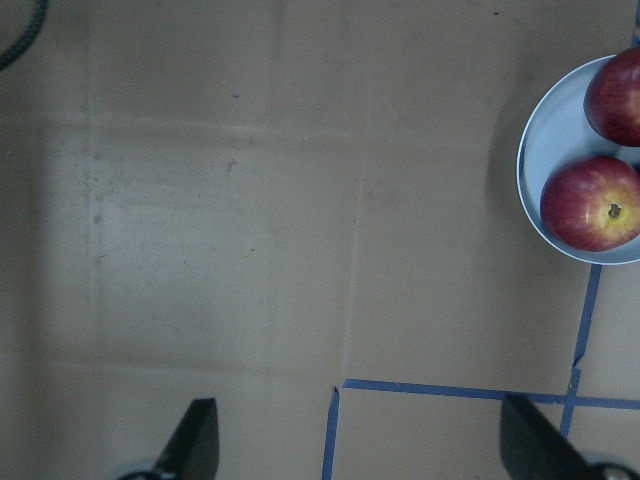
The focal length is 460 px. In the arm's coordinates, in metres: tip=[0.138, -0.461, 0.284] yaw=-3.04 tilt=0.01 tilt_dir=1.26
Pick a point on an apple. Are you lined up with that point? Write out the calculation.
Apple: at (590, 200)
Where the gripper would land: (338, 268)
Error right in the image ≈ 0.196 m
Error up in the image ≈ 0.061 m
Image right, in the arm's axes = (cos(yaw), sin(yaw)) = (cos(-3.04), sin(-3.04)) = (-0.995, -0.101)
Image up, in the arm's axes = (-sin(yaw), cos(yaw)) = (0.101, -0.995)
Move = error right * image right + error up * image up = 0.196 * (-0.995, -0.101) + 0.061 * (0.101, -0.995) = (-0.189, -0.080) m
Goal = tip + move = (0.138, -0.461) + (-0.189, -0.080) = (-0.051, -0.541) m
Distance to move = sqrt((-0.189)^2 + (-0.080)^2) = 0.205 m
Lined up (within 0.02 m)? 0.205 >= 0.02, so no
